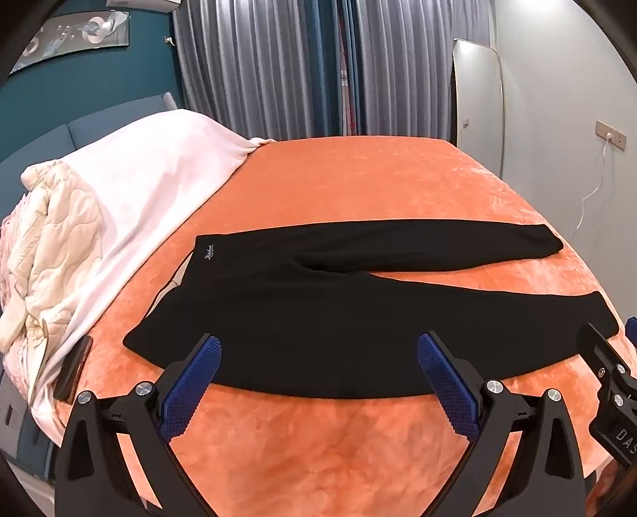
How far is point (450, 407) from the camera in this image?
7.0 centimetres

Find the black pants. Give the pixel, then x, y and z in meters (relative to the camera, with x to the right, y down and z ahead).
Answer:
(319, 318), at (0.003, 0.066, 0.299)

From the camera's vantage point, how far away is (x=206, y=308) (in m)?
0.322

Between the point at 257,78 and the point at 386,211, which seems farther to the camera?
the point at 257,78

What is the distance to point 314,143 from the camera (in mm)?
1262

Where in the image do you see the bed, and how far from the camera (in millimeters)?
[358,179], 722 millimeters

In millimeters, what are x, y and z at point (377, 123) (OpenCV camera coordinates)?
(500, -1170, 1749)

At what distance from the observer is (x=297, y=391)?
233 mm

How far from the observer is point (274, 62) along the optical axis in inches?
60.80

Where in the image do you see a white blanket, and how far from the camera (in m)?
(151, 171), 0.587 m

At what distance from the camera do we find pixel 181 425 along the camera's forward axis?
0.203 ft

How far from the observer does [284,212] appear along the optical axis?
0.582 m

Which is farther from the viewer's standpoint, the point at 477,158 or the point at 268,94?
the point at 477,158

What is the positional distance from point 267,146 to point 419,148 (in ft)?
2.905

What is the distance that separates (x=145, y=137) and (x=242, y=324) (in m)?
0.810

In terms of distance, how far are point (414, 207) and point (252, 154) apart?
981 millimetres

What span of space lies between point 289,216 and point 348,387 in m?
0.419

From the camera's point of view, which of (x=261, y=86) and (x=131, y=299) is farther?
(x=261, y=86)

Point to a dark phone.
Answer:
(74, 368)

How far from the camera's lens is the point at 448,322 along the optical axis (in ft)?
0.903

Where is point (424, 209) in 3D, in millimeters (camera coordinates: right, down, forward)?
(259, -132, 540)
